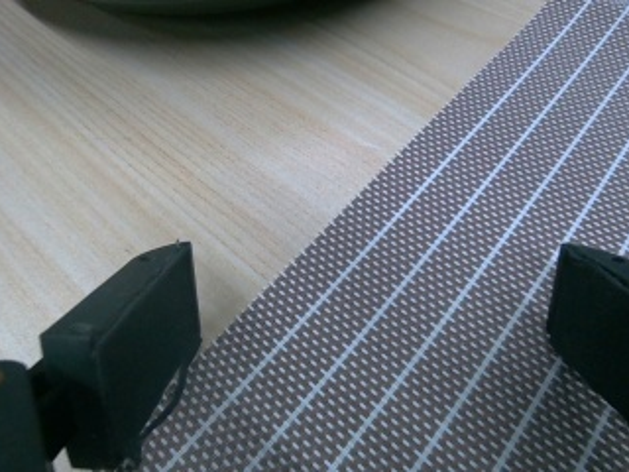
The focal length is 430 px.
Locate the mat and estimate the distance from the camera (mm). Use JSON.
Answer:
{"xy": [508, 244], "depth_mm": 108}

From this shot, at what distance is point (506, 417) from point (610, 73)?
0.119 metres

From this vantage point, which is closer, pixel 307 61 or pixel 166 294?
pixel 166 294

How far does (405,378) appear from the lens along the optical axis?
93 mm

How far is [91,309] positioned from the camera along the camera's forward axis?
0.063 m

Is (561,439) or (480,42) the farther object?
(480,42)

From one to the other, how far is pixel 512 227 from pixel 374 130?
4.9 centimetres

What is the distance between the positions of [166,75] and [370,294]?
0.331 ft

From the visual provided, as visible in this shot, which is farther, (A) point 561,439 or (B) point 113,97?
(B) point 113,97

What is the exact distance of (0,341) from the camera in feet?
0.337

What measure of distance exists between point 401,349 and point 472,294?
0.88 inches

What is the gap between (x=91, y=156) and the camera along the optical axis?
12.9 cm

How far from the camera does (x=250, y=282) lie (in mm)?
107

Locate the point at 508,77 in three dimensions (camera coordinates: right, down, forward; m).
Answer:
(0.064, -0.052, 0.137)

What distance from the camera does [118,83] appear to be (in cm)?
14.3

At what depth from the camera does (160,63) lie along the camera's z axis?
0.147 meters

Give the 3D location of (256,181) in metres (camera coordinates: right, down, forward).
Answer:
(-0.016, -0.015, 0.121)

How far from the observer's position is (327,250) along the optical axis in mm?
109
